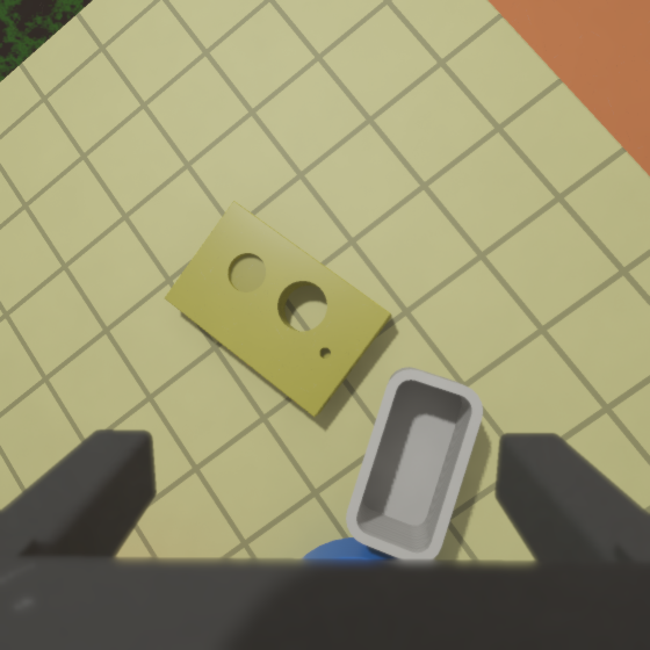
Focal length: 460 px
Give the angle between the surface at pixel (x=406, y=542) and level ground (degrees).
Approximately 90°

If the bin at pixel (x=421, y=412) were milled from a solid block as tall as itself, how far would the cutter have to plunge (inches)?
Approximately 1.3 inches

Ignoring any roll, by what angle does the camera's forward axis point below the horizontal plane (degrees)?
Approximately 80°

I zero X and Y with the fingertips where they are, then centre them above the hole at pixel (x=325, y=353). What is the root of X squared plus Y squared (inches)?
Approximately 1.3 inches

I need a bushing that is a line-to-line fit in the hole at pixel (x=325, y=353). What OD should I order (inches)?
Approximately 0.2 inches

